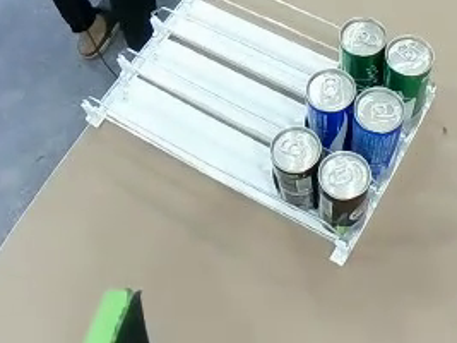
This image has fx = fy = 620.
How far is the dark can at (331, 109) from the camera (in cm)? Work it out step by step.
Actual size ≈ 4.5 cm
Edges: (307, 109), (351, 109)
Size in pixels = 351 − 307 = 44 px
Depth = focal length × actual size ÷ size in pixels = 620 × 4.5 ÷ 44 = 63.4 cm
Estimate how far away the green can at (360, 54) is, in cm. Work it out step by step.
Actual size ≈ 4.5 cm
Edges: (341, 54), (384, 54)
Size in pixels = 384 − 341 = 43 px
Depth = focal length × actual size ÷ size in pixels = 620 × 4.5 ÷ 43 = 64.9 cm
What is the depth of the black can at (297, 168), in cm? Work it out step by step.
Actual size ≈ 4.4 cm
Edges: (273, 168), (317, 168)
Size in pixels = 317 − 273 = 44 px
Depth = focal length × actual size ÷ size in pixels = 620 × 4.4 ÷ 44 = 62.0 cm
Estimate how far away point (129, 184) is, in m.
0.732
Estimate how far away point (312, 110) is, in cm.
63.2
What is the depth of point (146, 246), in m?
0.695
